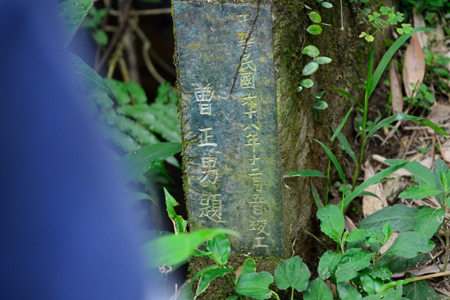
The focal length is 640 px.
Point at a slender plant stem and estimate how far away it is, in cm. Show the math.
Location: (363, 118)
Opposite edges: (351, 191), (374, 41)
Apparent span = √((374 − 351)² + (191 − 41)²) = 152 px
Physical span ≈ 31.8 cm
Distance = focal length × physical span ÷ apparent span = 640 × 31.8 ÷ 152 = 133.9 cm
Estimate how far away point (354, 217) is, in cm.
150.2
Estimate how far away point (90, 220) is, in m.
0.80
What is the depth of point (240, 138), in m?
1.27
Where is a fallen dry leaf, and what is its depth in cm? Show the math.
Location: (413, 65)
Opposite edges: (411, 96), (416, 33)
Apparent span = √((416 − 411)² + (96 − 33)²) = 63 px
Physical span ≈ 16.3 cm
Distance = focal length × physical span ÷ apparent span = 640 × 16.3 ÷ 63 = 165.6 cm
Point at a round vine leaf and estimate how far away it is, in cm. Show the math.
Location: (255, 285)
Opposite edges: (237, 287), (271, 283)
Apparent span = √((271 − 237)² + (287 − 283)²) = 34 px
Physical span ≈ 6.3 cm
Distance = focal length × physical span ÷ apparent span = 640 × 6.3 ÷ 34 = 118.6 cm
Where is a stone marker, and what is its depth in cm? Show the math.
Location: (230, 122)
Opposite edges: (217, 5), (246, 253)
Apparent span = √((246 − 217)² + (253 − 5)²) = 250 px
Physical span ≈ 49.0 cm
Distance = focal length × physical span ÷ apparent span = 640 × 49.0 ÷ 250 = 125.4 cm
